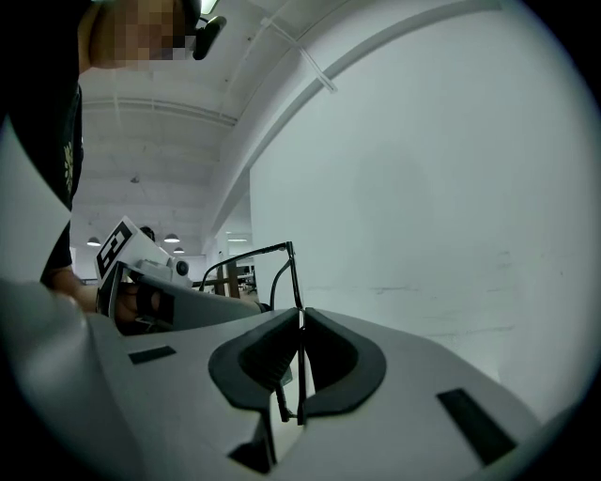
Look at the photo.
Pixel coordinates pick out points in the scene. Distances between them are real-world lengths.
**Kindly provide the distance between the point at 263,175 and the point at 192,176.**
approximately 3.31 metres

**am i right that the point at 238,217 is further from camera than the point at 270,172**
yes

**Give me the depth of the point at 224,160.**
approximately 2.17 metres

